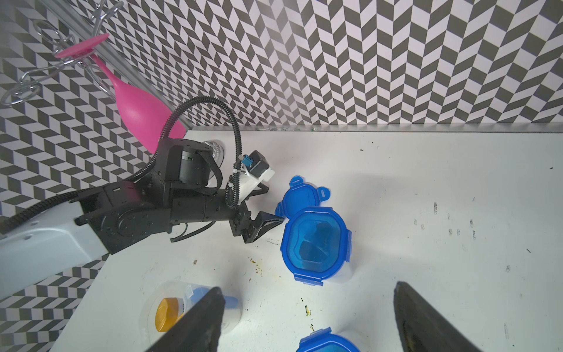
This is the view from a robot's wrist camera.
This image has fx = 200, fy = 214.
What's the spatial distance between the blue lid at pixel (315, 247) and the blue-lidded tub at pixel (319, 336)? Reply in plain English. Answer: Straight-line distance, the blue lid at pixel (315, 247) to the blue-lidded tub at pixel (319, 336): 8.2 cm.
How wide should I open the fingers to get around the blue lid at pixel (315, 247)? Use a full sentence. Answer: To grasp the blue lid at pixel (315, 247), the gripper must open about 8.4 cm.
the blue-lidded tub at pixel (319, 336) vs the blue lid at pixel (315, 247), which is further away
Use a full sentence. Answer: Between the blue-lidded tub at pixel (319, 336) and the blue lid at pixel (315, 247), the one lying at greater depth is the blue lid.
